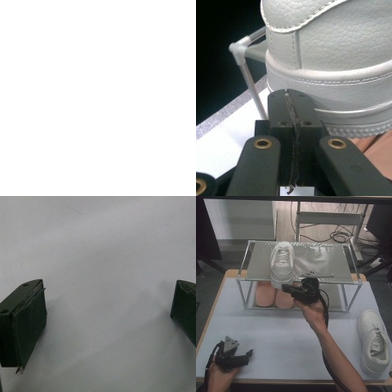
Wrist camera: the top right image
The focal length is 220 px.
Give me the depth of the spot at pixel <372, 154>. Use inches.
11.4 in.

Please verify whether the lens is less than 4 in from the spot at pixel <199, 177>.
Yes.

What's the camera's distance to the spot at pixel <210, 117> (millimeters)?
1311 mm.

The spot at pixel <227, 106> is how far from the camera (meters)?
1.374 m.

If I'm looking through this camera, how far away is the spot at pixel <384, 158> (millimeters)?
283 mm.

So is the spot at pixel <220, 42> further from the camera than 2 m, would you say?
No.

